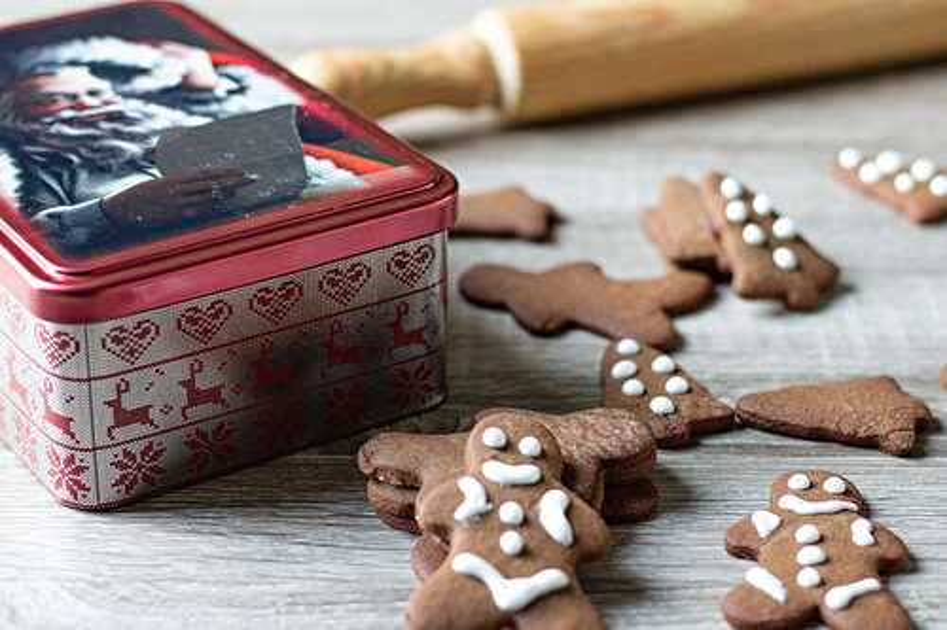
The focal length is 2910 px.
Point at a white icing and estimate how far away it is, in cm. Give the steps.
Location: (510, 587)
Edge pixels: (451, 568), (565, 587)
Span in the image = sqrt((565 - 451)^2 + (587 - 568)^2) = 116 px
Real span ≈ 3.5 cm
Distance from the camera = focal length * real span / span in the image = 2910 * 3.5 / 116 = 87.8 cm
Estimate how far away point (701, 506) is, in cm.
97.5
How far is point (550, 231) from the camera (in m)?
1.153
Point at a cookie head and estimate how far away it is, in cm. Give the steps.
Location: (817, 494)
Edge pixels: (773, 490), (864, 500)
Span in the image = sqrt((864 - 773)^2 + (500 - 490)^2) = 92 px
Real span ≈ 3.0 cm
Distance from the camera = focal length * real span / span in the image = 2910 * 3.0 / 92 = 94.9 cm
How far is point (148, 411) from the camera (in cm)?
94.7
